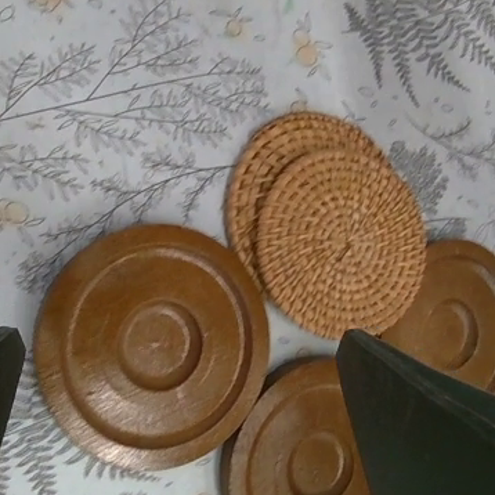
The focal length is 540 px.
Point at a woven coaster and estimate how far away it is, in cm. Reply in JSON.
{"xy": [340, 249], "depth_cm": 27.2}
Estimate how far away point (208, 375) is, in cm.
24.8
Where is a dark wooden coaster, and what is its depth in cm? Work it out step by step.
Position in the image: (152, 328)
Edges: (46, 400), (258, 293)
Apparent size = sqrt((258 - 46)**2 + (400 - 293)**2) = 237 px
Real size ~ 10.6 cm
Distance from the camera = focal length * real size / apparent size = 540 * 10.6 / 237 = 24.2 cm
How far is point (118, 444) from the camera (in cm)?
23.0
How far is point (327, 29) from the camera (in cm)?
28.5
